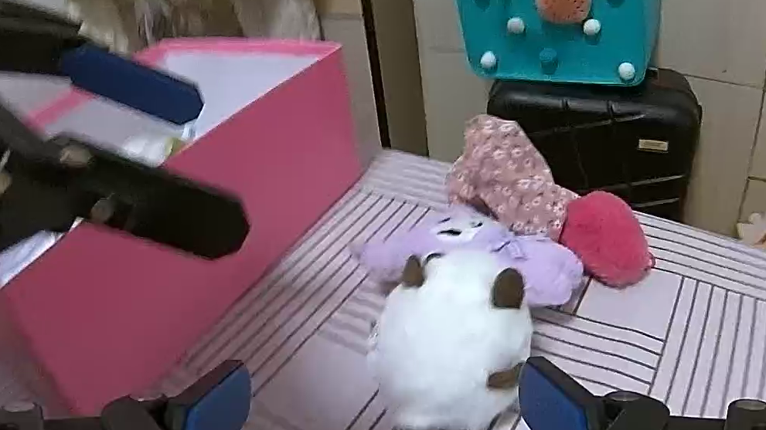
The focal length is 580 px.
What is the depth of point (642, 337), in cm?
28.2
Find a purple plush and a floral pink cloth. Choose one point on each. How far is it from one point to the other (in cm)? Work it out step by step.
Purple plush: pixel (552, 271), depth: about 28.9 cm
Floral pink cloth: pixel (500, 174), depth: about 32.0 cm
Gap across the image: about 5.7 cm
Depth gap = 32.0 - 28.9 = 3.1 cm
Total distance = sqrt(gap across the image^2 + depth gap^2) = sqrt(5.7^2 + 3.1^2) = 6.5 cm
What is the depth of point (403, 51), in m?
1.304
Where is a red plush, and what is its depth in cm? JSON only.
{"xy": [604, 232], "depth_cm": 30.9}
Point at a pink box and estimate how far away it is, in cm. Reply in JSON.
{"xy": [101, 316], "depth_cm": 25.3}
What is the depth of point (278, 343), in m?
0.311
